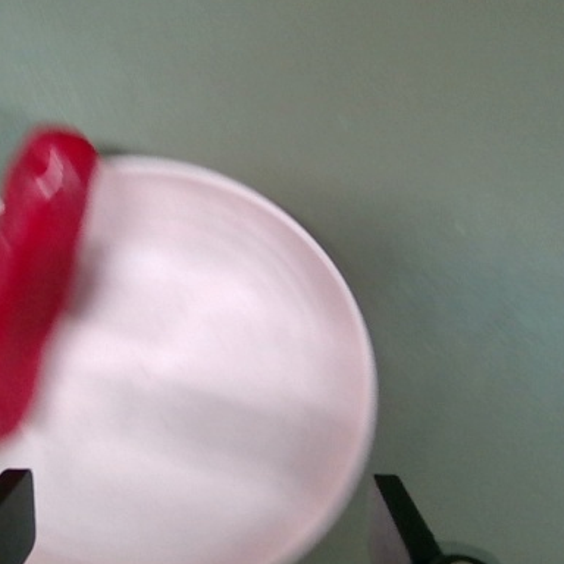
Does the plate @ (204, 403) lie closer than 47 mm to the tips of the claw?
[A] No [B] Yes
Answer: A
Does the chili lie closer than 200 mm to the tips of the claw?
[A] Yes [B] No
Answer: A
